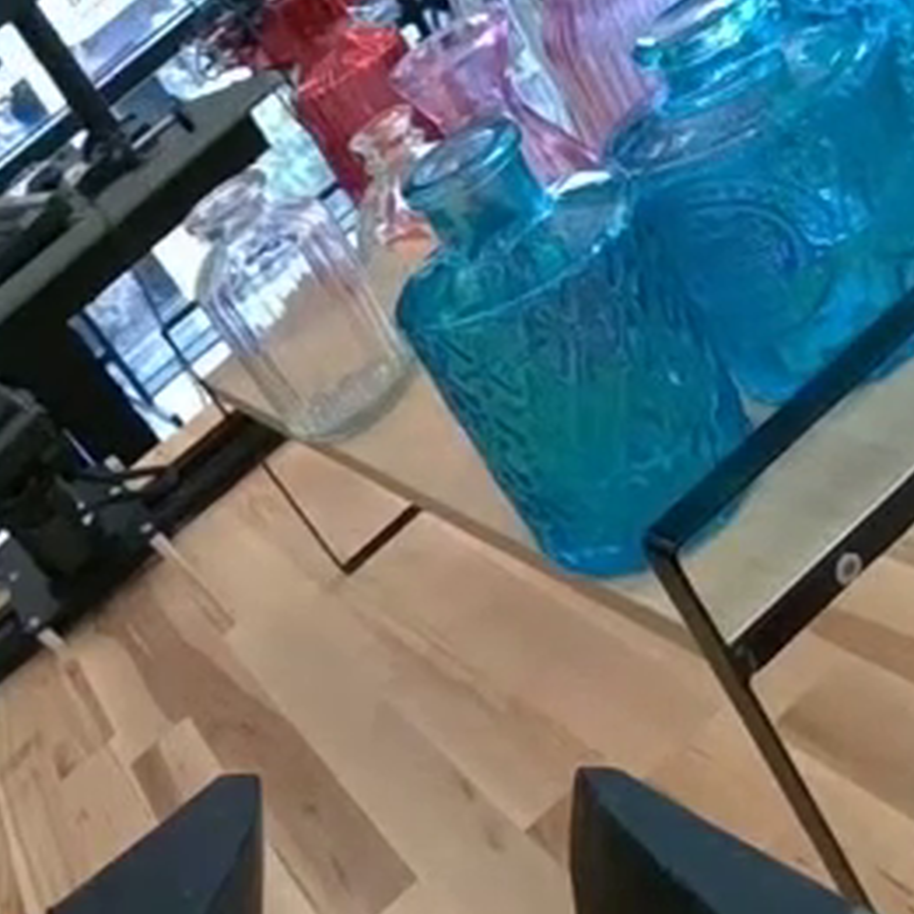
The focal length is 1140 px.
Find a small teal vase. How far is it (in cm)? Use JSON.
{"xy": [768, 169], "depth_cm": 24.7}
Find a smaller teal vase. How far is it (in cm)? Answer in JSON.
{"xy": [565, 355], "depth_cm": 25.6}
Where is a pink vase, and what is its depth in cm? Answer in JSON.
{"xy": [449, 75], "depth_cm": 31.8}
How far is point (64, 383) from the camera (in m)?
1.20
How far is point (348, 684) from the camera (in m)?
0.59
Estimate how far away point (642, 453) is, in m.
0.27
